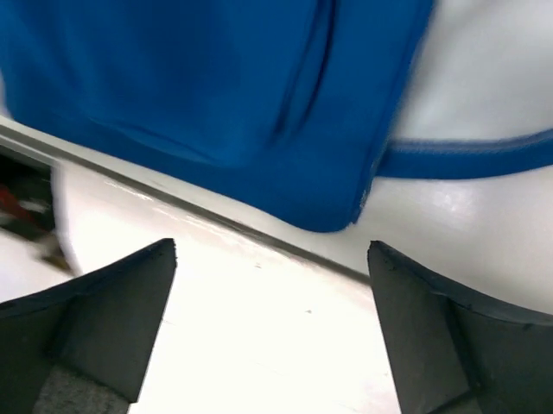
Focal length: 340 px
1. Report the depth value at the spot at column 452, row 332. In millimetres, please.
about 76 mm
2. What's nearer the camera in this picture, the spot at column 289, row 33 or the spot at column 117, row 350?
the spot at column 117, row 350
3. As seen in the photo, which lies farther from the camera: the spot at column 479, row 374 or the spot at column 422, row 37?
the spot at column 422, row 37
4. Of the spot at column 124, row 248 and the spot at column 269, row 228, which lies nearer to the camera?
the spot at column 269, row 228
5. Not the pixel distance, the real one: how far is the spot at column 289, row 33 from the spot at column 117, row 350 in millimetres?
about 153 mm
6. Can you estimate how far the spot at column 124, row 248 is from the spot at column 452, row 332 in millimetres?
about 299 mm
